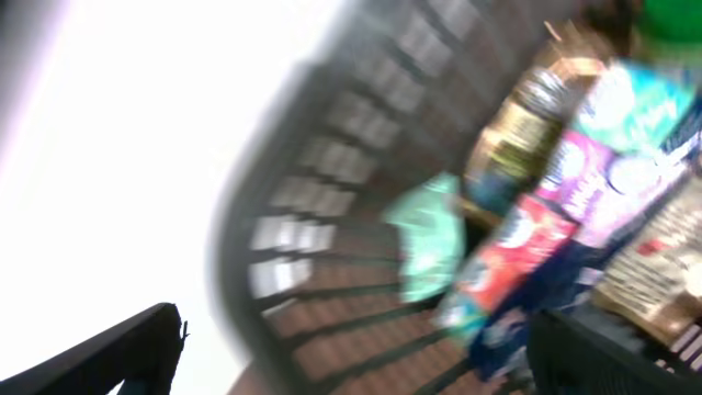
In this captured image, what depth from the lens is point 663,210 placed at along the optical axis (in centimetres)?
25.3

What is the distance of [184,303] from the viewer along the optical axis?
432mm

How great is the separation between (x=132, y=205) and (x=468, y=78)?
0.357 meters

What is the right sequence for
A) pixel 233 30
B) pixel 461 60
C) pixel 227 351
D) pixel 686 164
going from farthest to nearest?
1. pixel 227 351
2. pixel 233 30
3. pixel 461 60
4. pixel 686 164

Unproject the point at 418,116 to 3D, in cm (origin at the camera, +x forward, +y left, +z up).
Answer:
(31.0, -5.7, 7.1)

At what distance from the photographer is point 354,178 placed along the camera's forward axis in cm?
30.4

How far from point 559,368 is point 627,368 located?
0.021 metres

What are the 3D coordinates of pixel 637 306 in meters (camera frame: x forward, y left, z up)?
(0.264, -0.213, -0.081)

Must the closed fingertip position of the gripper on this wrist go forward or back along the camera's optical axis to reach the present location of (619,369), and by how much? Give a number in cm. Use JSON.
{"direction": "back", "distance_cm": 3.3}

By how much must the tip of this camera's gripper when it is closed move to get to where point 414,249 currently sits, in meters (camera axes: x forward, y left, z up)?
(0.259, -0.061, -0.017)

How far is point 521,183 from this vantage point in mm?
334

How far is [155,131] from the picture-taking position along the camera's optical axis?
0.352 m

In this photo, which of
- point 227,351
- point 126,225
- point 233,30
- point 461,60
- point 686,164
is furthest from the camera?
point 227,351

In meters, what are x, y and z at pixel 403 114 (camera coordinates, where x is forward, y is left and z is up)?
(0.300, -0.042, 0.070)

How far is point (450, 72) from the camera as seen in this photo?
0.998ft

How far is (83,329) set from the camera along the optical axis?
1.307ft

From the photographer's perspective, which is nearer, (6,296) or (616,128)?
(616,128)

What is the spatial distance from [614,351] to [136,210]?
412 millimetres

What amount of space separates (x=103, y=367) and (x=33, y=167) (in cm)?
38.8

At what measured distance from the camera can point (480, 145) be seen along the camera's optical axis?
0.358 metres

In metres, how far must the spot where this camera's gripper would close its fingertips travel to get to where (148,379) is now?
0.050

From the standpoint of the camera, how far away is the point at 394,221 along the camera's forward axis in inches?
14.09

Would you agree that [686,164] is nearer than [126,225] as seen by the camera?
Yes

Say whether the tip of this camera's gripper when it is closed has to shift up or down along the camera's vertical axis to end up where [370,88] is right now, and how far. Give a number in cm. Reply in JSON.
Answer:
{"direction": "up", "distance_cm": 11.7}

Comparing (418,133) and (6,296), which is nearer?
(418,133)

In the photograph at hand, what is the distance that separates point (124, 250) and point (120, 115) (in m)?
0.143

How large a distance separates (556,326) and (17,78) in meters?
0.450
